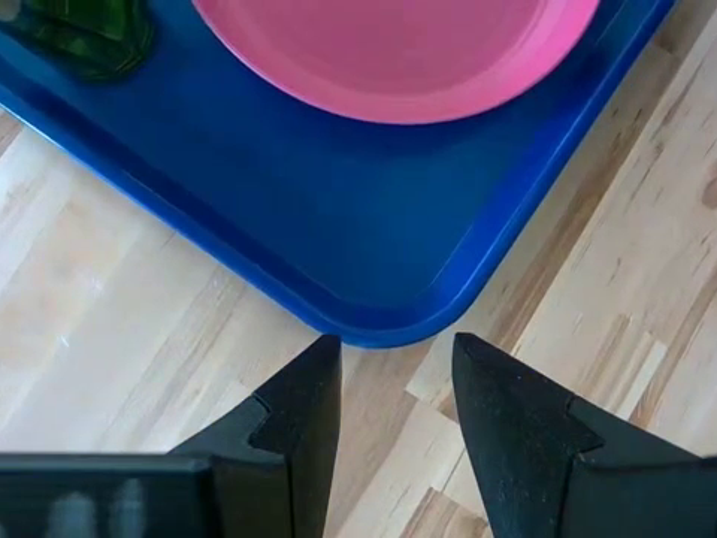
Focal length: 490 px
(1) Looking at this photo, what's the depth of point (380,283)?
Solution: 29 cm.
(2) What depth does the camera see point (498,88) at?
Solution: 28 cm.
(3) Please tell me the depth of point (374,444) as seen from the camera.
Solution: 29 cm.
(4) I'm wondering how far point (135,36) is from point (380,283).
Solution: 20 cm.
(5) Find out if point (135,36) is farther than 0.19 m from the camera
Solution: Yep.
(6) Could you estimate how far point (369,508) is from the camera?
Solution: 28 cm.
